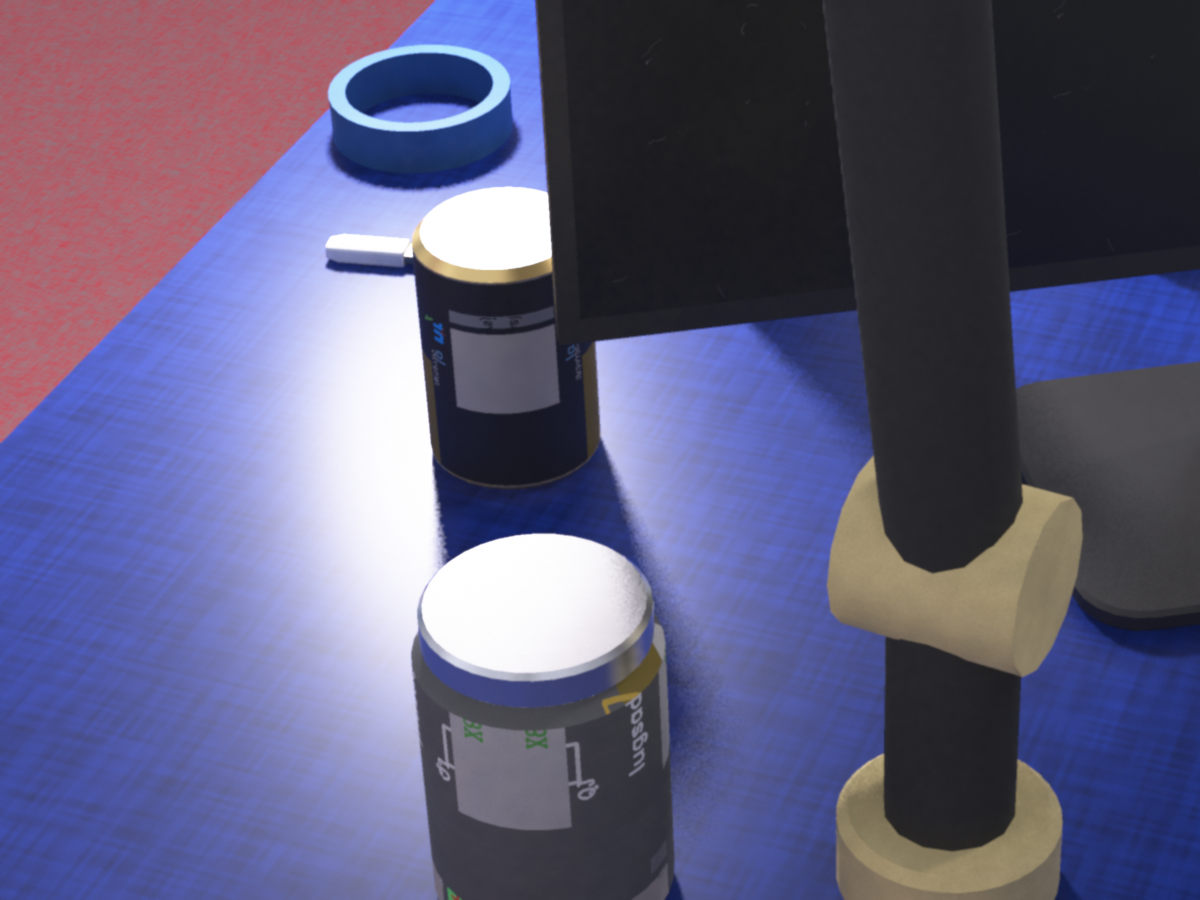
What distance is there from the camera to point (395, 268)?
142.8 cm

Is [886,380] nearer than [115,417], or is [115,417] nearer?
[886,380]

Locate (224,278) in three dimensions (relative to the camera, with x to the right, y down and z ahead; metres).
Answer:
(-0.179, -0.082, 1.428)

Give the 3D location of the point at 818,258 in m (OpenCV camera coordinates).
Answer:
(0.084, -0.074, 1.150)

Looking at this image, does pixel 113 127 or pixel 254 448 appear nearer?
pixel 254 448

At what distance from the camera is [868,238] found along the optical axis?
34.05 inches

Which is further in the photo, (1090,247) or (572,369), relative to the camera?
(572,369)

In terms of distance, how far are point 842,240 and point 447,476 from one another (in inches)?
9.03

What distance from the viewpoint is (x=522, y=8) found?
5.409 ft

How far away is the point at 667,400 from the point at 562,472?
7.7 centimetres

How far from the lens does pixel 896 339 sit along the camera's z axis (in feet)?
2.913

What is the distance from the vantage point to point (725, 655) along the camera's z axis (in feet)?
3.859

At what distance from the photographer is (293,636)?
119.9 cm

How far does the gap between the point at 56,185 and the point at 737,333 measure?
1585mm

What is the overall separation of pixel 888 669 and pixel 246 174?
1.907 meters

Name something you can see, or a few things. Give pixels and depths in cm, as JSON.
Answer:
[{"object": "jar", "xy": [544, 725], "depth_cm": 97.9}, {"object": "can", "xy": [499, 345], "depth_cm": 122.8}]

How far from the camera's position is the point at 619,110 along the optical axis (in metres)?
1.101

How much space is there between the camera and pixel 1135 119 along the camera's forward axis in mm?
1136
